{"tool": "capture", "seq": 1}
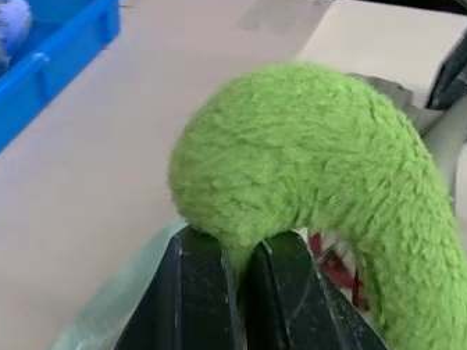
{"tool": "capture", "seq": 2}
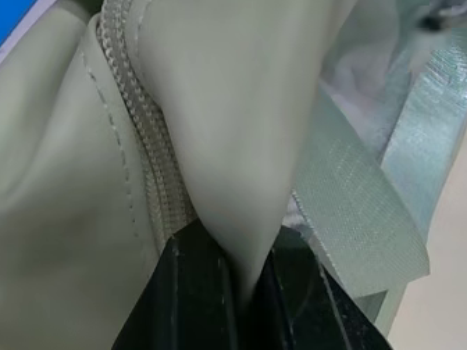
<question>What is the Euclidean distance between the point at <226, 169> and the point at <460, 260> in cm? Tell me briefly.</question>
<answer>Estimated: 18.4 cm.</answer>
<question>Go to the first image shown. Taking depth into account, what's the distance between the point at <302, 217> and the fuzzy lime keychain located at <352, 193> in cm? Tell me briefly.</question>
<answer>Straight line: 0.9 cm.</answer>
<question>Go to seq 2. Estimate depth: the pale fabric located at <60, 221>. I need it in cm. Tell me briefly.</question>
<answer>Roughly 9.1 cm from the viewpoint.</answer>
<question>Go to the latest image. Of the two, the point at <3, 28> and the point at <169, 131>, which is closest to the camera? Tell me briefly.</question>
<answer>The point at <169, 131> is nearer.</answer>
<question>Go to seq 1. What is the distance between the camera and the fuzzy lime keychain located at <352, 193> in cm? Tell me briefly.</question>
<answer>About 9.3 cm from the camera.</answer>
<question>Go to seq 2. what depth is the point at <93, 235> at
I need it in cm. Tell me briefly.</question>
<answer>Depth: 9.5 cm.</answer>
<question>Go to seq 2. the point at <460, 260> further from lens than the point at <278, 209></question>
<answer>yes</answer>
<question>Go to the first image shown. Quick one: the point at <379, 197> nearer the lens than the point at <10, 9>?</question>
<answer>yes</answer>
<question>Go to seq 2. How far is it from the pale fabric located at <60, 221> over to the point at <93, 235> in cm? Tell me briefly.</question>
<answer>Somewhere around 0.7 cm.</answer>
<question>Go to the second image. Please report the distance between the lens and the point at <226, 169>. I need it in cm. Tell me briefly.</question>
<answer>Somewhere near 7.7 cm.</answer>
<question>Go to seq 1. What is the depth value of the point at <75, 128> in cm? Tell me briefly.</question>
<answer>Its depth is about 46.7 cm.</answer>
